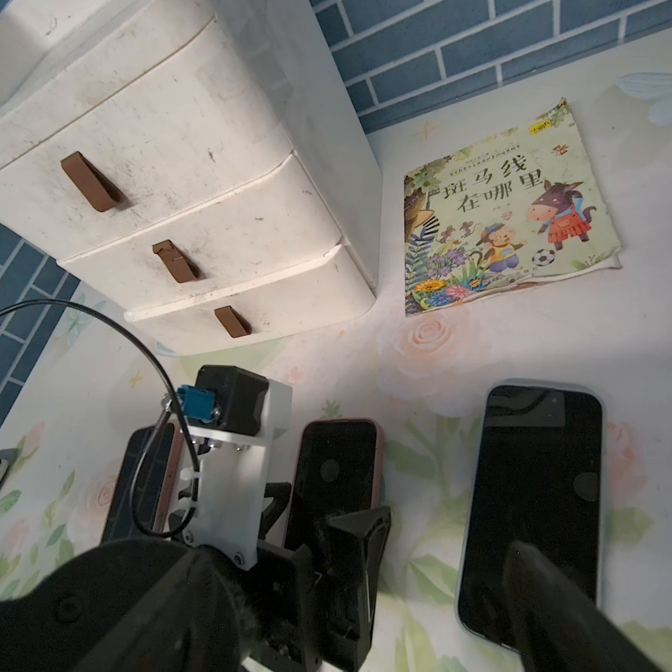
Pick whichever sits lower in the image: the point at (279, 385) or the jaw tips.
the jaw tips
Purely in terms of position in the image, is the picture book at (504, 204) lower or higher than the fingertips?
higher
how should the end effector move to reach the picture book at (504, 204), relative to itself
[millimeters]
right 145, up 42, forward 319
